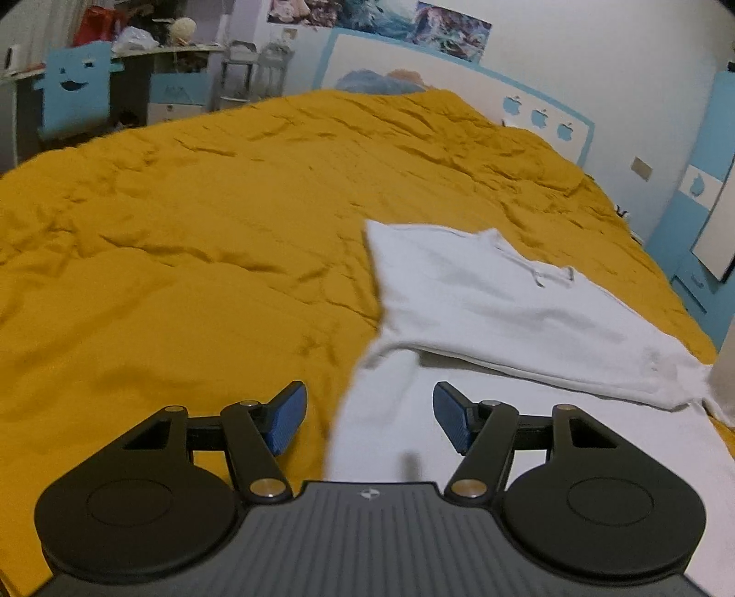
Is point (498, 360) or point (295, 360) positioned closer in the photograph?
point (295, 360)

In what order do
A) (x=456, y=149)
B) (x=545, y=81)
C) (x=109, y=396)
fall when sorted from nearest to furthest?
(x=109, y=396), (x=456, y=149), (x=545, y=81)

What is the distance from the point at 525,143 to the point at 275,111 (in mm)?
1034

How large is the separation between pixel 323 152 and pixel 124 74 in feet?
5.273

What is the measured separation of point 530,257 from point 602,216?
895 millimetres

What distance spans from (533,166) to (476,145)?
236 mm

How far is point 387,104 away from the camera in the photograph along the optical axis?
113.2 centimetres

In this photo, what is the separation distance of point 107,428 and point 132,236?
210mm

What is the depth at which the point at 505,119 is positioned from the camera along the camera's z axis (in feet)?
4.961

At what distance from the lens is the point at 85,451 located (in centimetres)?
11.7

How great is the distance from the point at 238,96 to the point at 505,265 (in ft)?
5.513

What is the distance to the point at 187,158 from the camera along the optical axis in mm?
442

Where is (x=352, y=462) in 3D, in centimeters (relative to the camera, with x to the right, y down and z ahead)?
(-0.7, 7.2, 15.7)

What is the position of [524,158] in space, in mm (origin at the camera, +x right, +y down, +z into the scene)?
(621, -621, 1171)

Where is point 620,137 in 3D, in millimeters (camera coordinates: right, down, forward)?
(1467, -1031, 1406)

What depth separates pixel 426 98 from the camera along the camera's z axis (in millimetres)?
1215

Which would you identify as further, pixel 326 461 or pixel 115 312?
pixel 115 312

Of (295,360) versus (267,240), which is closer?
(295,360)

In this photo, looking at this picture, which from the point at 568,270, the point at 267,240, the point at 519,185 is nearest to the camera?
the point at 267,240

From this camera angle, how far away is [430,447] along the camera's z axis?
179 millimetres

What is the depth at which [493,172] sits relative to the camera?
104.1 centimetres

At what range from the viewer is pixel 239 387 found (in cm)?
18.2

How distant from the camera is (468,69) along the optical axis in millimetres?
1408
